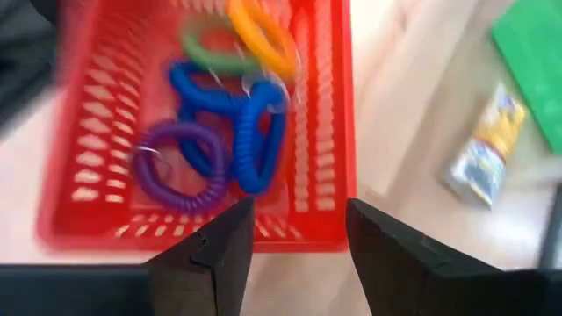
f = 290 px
Give me the range from the camera to the spot at <450, 93>. No need to be exact. Tell me briefly. -> From where the picture was taken, the spot at <450, 93> is about 223 mm away.
The spot at <130, 84> is less than 100 mm from camera, true? Answer yes or no. -> no
Determine whether the spot at <487, 131> is positioned farther from the camera than the spot at <113, 255>. Answer yes or no. -> yes
Depth estimate for the spot at <544, 52>, please. No need to be exact. Tell me briefly. -> The depth of the spot at <544, 52> is 218 mm.
How much distance separates the camera from the spot at <291, 169>? No need to be exact. Tell me briefly. -> From the viewpoint of this photo, the spot at <291, 169> is 167 mm away.
